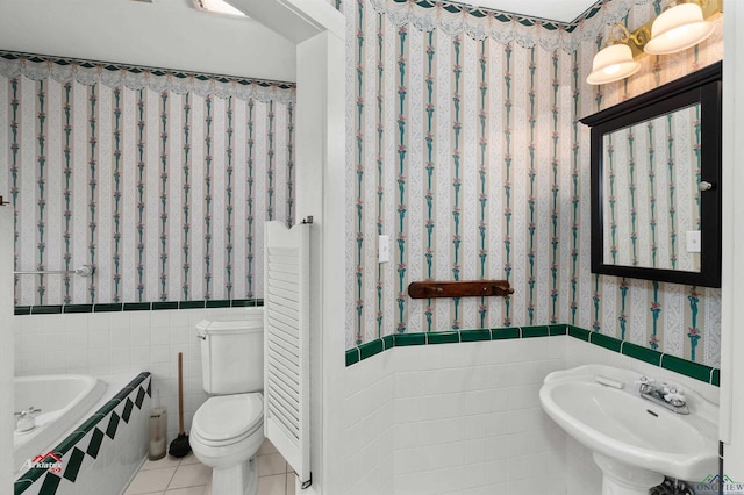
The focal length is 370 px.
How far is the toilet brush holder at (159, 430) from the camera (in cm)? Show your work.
Edge pixels: (158, 406), (158, 460)
Actual span ≈ 33.6 cm
Apparent span = 460 − 406 = 54 px
Depth = focal length × actual span / apparent span = 370 × 33.6 / 54 = 230.2 cm
